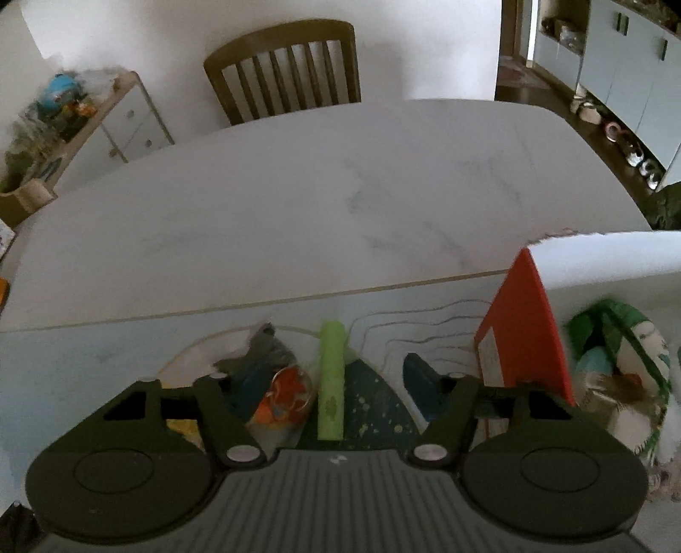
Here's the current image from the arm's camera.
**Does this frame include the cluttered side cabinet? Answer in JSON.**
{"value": true}

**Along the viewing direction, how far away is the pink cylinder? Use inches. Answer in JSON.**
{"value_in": null}

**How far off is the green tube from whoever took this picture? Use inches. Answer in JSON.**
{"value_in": 7.7}

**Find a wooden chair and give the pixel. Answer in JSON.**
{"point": [295, 68]}

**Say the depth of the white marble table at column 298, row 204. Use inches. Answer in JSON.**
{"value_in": 11.9}

